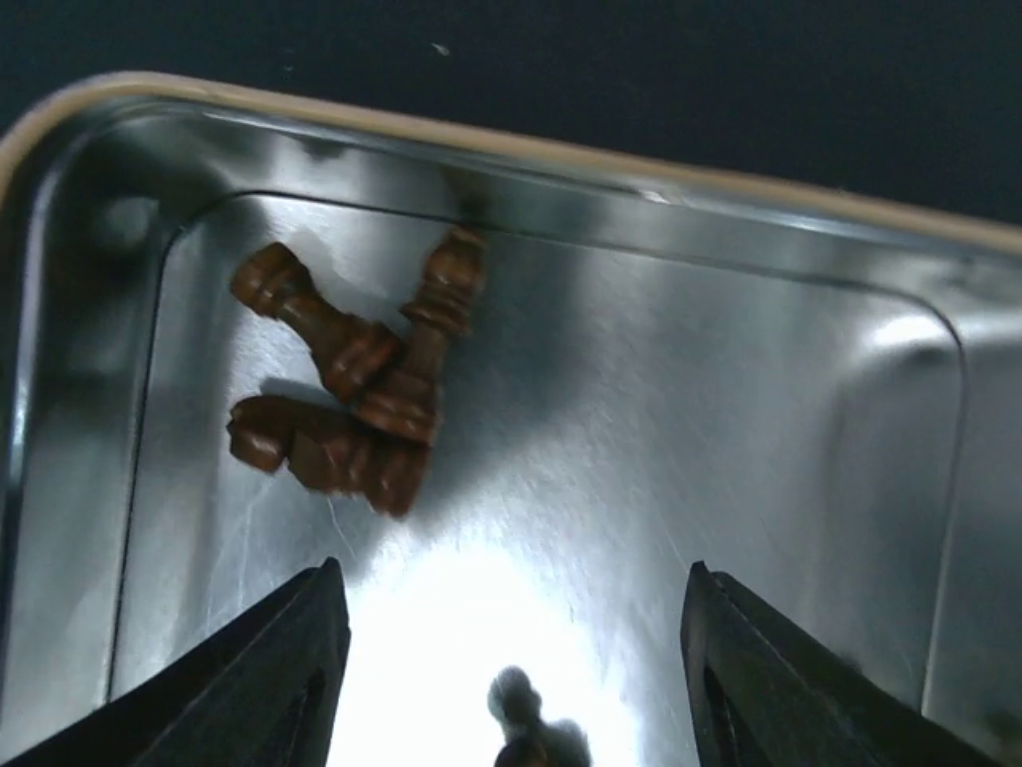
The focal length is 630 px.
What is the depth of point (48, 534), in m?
0.10
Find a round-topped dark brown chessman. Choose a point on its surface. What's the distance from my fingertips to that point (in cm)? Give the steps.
Where the fingertips would meet: pixel (518, 603), depth ~ 9.6 cm
Round-topped dark brown chessman: pixel (348, 347), depth ~ 12.1 cm
Forward = object depth - fingertip depth = 12.1 - 9.6 = 2.5 cm
Right of the fingertips ~ -3.2 cm
Down from the fingertips ~ -4.1 cm
Distance = sqrt(forward**2 + right**2 + down**2) = sqrt(2.5**2 + (-3.2)**2 + (-4.1)**2) = 5.8 cm
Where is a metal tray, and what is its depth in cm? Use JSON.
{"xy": [754, 376], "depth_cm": 14.4}
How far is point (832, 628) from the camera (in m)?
0.15
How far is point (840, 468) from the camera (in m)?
0.15
